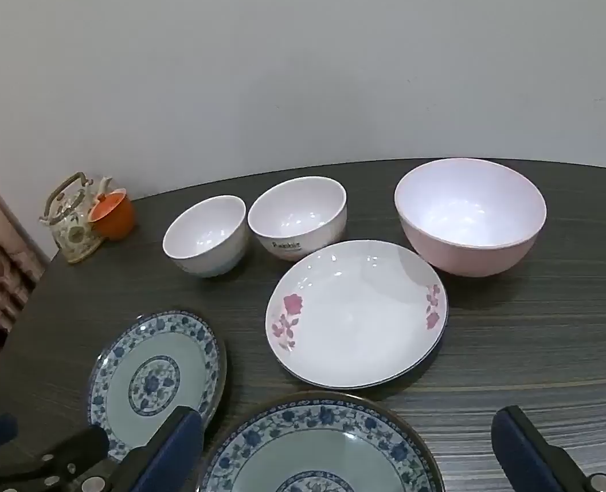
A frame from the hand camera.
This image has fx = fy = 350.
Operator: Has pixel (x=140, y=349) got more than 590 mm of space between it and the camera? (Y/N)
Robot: N
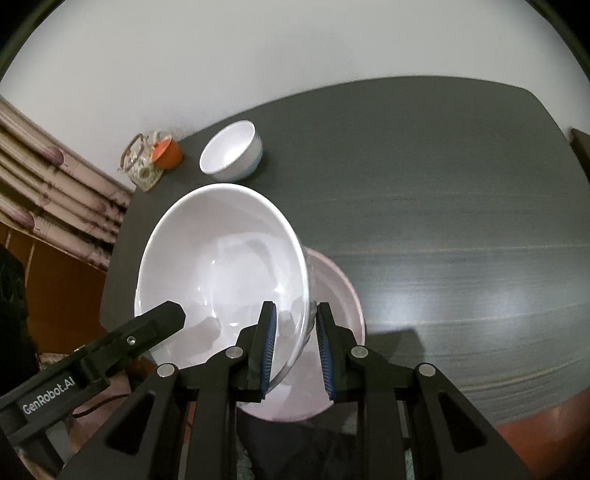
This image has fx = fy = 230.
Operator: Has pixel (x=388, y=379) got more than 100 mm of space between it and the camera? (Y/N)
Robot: N
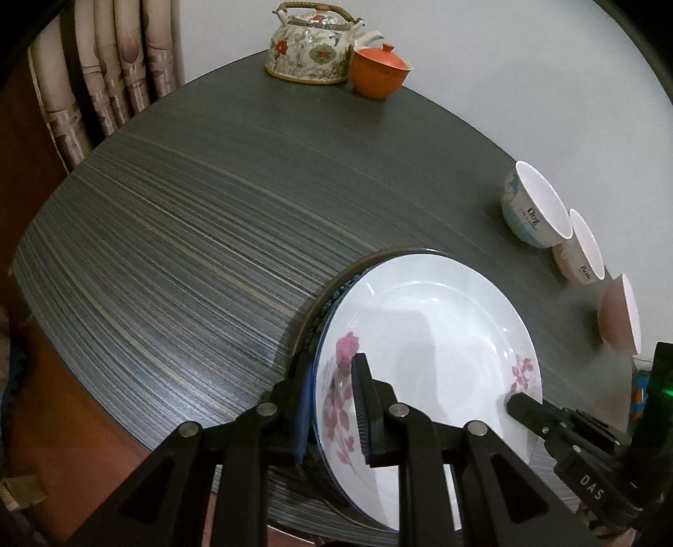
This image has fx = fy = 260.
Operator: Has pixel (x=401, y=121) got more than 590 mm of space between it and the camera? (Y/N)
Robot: N
